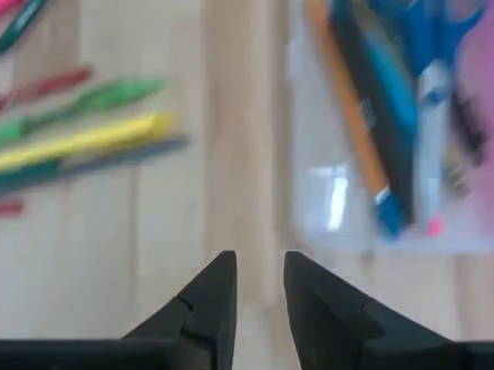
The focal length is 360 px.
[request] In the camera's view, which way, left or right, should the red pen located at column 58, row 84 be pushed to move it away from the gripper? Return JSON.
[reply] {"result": "left"}
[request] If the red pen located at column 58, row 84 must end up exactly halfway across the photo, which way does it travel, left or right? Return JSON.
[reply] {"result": "right"}
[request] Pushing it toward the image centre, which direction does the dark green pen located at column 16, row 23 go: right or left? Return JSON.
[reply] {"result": "right"}
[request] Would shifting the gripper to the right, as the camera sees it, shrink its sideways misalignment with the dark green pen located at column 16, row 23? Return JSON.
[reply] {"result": "no"}
